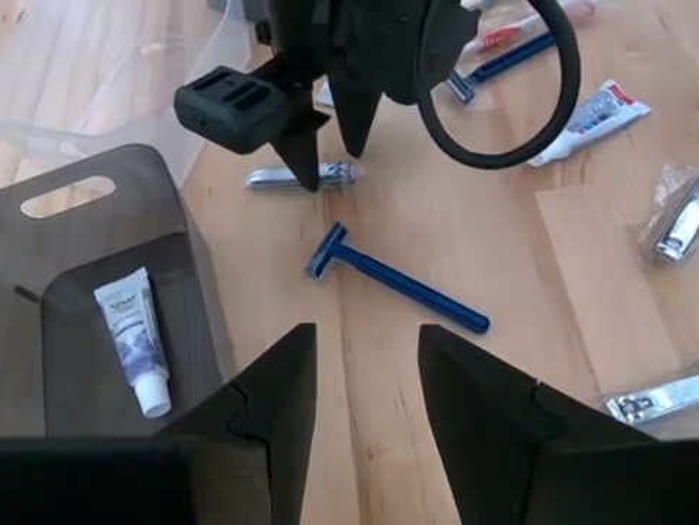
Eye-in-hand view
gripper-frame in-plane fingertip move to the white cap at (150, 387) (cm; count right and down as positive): [-10.8, 9.6]
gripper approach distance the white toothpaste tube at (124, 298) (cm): 17.8
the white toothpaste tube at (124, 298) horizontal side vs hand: left
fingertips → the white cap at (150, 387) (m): 0.191
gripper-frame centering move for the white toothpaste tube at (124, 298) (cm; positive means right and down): [-14.0, 6.6]
